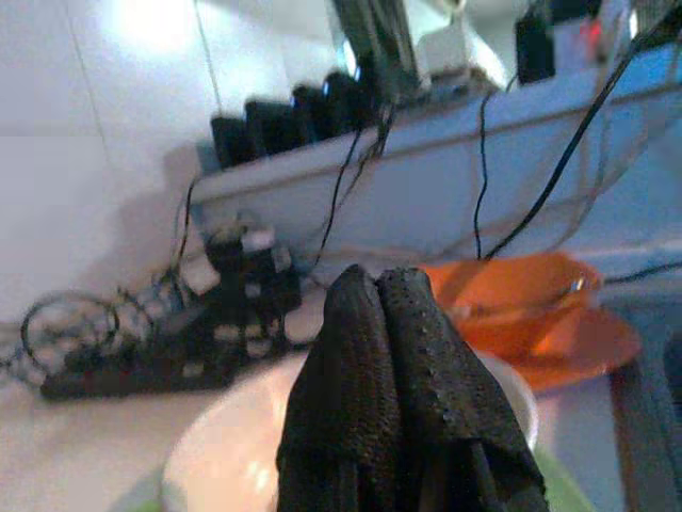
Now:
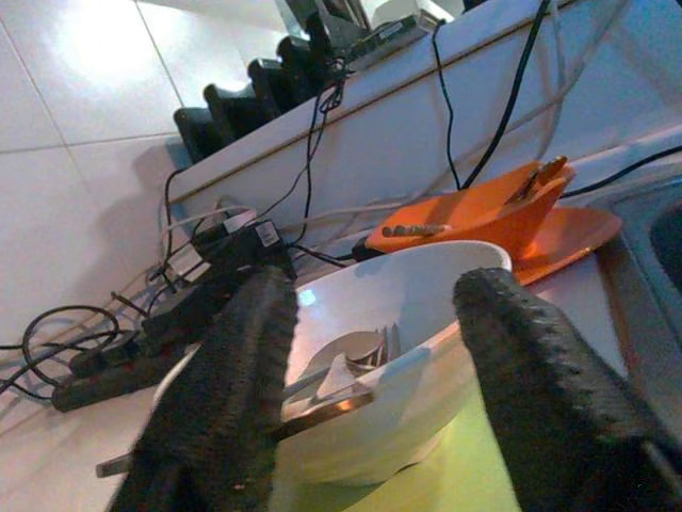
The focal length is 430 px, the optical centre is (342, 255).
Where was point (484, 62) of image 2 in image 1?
[527, 139]
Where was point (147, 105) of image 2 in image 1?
[187, 103]
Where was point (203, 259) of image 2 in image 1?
[213, 269]
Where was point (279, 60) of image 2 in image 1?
[325, 90]
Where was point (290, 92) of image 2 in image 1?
[329, 118]
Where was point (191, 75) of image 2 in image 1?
[234, 81]
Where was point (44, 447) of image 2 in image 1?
[26, 442]
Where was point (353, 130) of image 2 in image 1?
[385, 175]
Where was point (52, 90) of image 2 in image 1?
[99, 77]
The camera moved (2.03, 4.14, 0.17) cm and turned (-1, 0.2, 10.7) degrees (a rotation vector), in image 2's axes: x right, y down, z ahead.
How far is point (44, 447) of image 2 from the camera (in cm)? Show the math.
Match in image 1: (26, 442)
Lens distortion: small
Without the rotation = (26, 442) rotated by (1, -0.2, -10.7) degrees = (66, 489)
Parallax in y = 489 - 447 = 42 px
Pixels from centre = 489 - 255 = 234 px
Depth = (focal length * move down - pixels from centre * move ahead) / parallax = (430 * 4.14 - 234 * 0.17) / 42 = (1780.2 - 39.78) / 42 = 1740.42 / 42 = 41.4 cm
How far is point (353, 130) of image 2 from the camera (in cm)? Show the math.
Match in image 1: (385, 175)
Lens distortion: small
Without the rotation = (385, 175) rotated by (1, -0.2, -10.7) degrees = (367, 161)
Parallax in y = 161 - 130 = 31 px
Pixels from centre = 161 - 255 = -94 px
Depth = (focal length * move down - pixels from centre * move ahead) / parallax = (430 * 4.14 - (-94) * 0.17) / 31 = (1780.2 - (-15.98)) / 31 = 1796.18 / 31 = 57.9 cm
